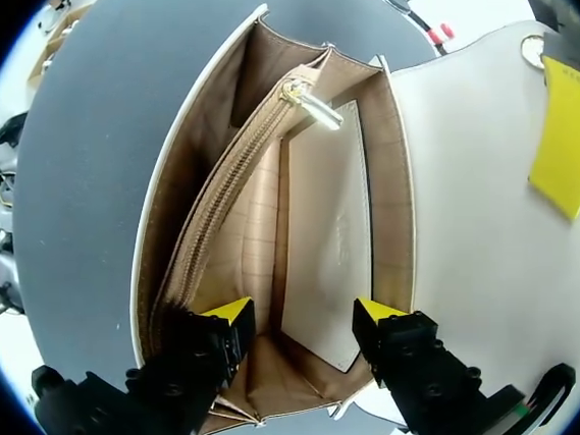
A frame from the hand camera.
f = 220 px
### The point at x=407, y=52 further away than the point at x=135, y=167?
yes

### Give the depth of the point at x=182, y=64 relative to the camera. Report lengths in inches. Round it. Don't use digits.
six inches

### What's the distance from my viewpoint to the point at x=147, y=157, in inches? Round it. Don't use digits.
six inches

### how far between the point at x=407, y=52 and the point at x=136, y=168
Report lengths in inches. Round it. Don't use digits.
nineteen inches

